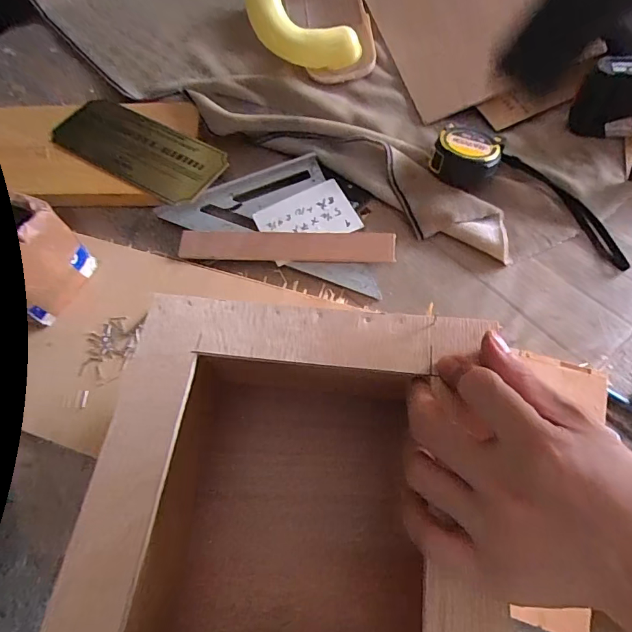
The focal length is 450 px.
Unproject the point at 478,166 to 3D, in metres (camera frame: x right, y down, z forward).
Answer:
(0.161, -0.148, 0.446)

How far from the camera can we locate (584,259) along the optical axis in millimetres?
425

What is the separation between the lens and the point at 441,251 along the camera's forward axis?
1.441 feet

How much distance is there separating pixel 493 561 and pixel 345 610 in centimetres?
15.3

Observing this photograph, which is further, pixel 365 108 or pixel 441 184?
pixel 365 108

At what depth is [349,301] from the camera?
423 mm

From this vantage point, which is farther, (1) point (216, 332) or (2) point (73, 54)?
(2) point (73, 54)

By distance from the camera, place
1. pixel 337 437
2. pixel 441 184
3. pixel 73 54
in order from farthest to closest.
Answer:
pixel 73 54 → pixel 441 184 → pixel 337 437

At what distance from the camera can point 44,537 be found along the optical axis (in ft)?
1.149

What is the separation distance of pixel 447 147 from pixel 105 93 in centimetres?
45.9

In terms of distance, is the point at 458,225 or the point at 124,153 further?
the point at 124,153

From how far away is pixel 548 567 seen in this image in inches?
7.59

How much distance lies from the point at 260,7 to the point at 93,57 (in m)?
0.277

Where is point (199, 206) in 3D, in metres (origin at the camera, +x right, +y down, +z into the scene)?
(-0.122, -0.115, 0.477)

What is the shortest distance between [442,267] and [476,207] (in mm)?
74

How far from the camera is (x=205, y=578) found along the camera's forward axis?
0.313m

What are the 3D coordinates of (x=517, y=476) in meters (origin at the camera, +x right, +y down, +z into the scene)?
(0.083, 0.066, 0.187)

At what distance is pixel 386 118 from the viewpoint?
529 millimetres

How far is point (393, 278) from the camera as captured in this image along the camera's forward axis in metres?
0.430

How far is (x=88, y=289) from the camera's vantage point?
45.1 centimetres

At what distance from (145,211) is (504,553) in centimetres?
45.5

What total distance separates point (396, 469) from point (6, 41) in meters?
0.820

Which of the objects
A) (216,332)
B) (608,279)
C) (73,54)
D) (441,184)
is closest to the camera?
(216,332)
